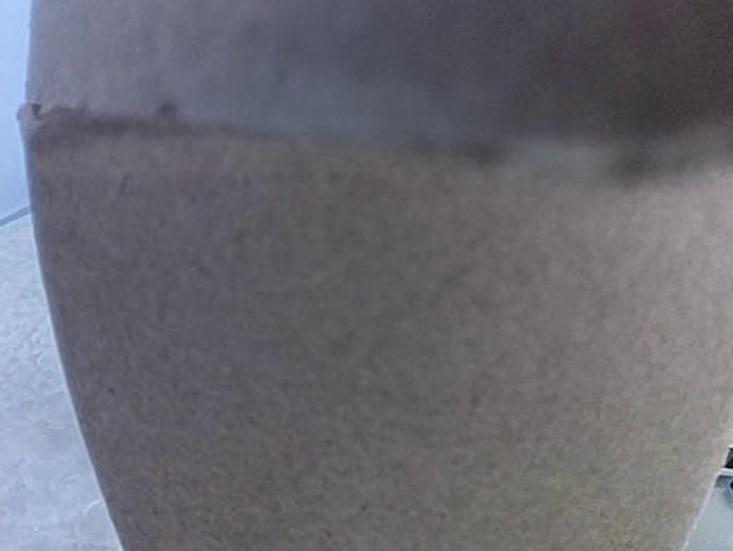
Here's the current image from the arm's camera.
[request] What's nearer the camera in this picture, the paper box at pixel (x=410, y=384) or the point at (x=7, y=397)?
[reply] The paper box at pixel (x=410, y=384).
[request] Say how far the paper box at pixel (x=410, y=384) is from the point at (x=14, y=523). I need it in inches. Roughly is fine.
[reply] Approx. 19 in.
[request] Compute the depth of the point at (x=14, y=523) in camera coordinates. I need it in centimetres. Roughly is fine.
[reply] Approx. 36 cm.
